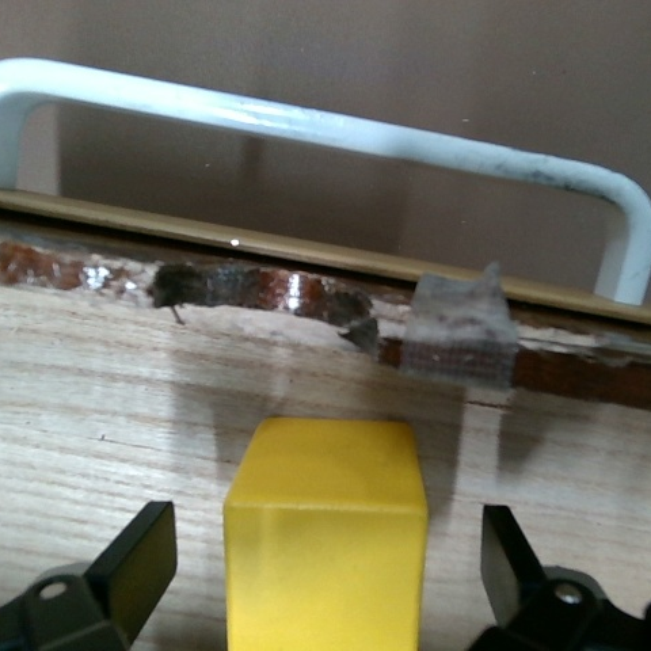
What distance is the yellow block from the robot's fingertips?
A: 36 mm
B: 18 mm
A: 36 mm
